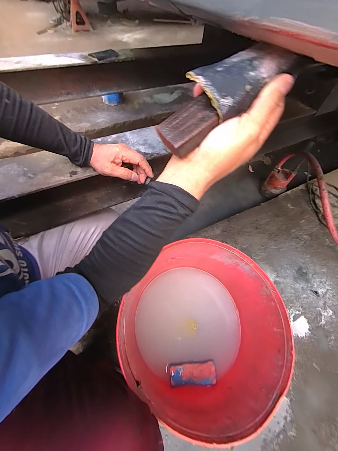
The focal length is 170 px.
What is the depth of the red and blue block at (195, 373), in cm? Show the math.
Endpoints: (169, 377), (215, 372)
True span: about 10.4 cm
Span in the image = sqrt((215 - 169)^2 + (377 - 372)^2) = 46 px
Distance from the camera = focal length * true span / span in the image = 170 * 10.4 / 46 = 38.4 cm
